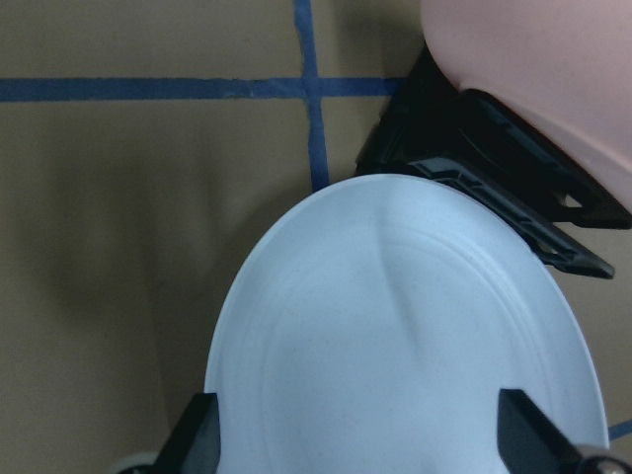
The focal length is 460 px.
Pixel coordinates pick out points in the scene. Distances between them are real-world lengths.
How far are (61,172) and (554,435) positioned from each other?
20.2 cm

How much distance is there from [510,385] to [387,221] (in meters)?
0.113

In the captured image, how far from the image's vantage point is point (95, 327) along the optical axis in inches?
7.82

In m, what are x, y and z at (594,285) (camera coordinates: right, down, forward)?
(0.185, 0.031, 0.306)

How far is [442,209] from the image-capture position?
0.214 metres

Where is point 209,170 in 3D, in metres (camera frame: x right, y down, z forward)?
(-0.051, -0.032, 0.215)

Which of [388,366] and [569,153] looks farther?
[388,366]

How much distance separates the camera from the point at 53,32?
0.193 meters

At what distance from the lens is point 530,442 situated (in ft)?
0.401

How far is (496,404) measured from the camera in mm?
243

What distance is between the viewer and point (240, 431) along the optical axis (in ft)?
0.609

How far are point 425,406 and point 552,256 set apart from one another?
0.097 m

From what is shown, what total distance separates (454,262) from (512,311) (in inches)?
1.63

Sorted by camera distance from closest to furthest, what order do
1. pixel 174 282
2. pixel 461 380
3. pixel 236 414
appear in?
pixel 236 414
pixel 174 282
pixel 461 380

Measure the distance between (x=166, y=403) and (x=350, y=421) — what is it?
0.278ft

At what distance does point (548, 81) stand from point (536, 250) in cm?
9.2

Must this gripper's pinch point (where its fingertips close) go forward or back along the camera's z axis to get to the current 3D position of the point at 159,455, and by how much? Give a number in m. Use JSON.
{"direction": "back", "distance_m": 0.047}

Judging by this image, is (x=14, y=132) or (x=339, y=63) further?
(x=339, y=63)

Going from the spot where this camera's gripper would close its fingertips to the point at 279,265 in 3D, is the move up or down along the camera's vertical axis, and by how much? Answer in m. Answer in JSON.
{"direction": "up", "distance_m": 0.047}

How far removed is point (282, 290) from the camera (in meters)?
0.197

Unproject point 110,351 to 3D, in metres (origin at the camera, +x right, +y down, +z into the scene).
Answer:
(-0.091, 0.049, 0.201)

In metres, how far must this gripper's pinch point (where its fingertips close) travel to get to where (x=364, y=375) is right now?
0.059

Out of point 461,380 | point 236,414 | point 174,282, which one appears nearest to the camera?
point 236,414

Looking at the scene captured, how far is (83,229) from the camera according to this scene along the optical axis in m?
0.197

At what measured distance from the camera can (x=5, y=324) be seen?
187 mm

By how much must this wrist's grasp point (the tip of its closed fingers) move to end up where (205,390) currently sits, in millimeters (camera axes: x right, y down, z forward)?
(-54, -1, 10)

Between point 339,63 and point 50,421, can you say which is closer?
point 50,421
